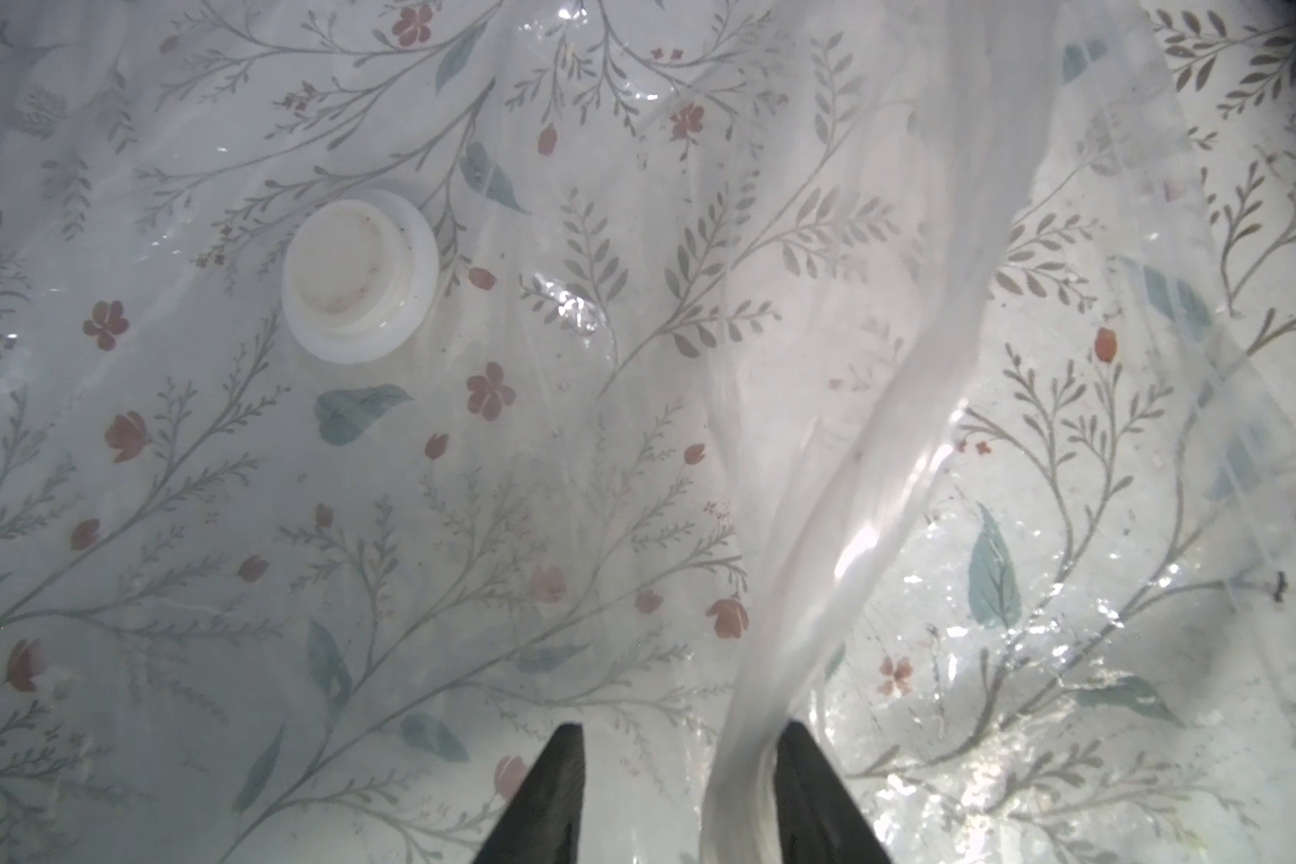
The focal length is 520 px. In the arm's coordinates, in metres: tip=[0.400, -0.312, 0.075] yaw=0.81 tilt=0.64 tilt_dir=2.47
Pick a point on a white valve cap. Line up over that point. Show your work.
White valve cap: at (361, 278)
Going straight down, the gripper lands at: (689, 675)
Offset right in the image ≈ -0.105 m
Offset up in the image ≈ 0.116 m
Image right, in the arm's axes = (cos(yaw), sin(yaw)) = (cos(0.81), sin(0.81)) = (0.689, 0.724)
Image up, in the arm's axes = (-sin(yaw), cos(yaw)) = (-0.724, 0.689)
Move = offset right × image right + offset up × image up = -0.105 × (0.689, 0.724) + 0.116 × (-0.724, 0.689) = (-0.156, 0.004) m
Target = tip + move = (0.400, -0.312) + (-0.156, 0.004) = (0.244, -0.308) m
Length of the move = √((-0.156)² + 0.004²) = 0.156 m
Lined up to begin with (within 0.02 m)? 0.156 ≥ 0.02, so no
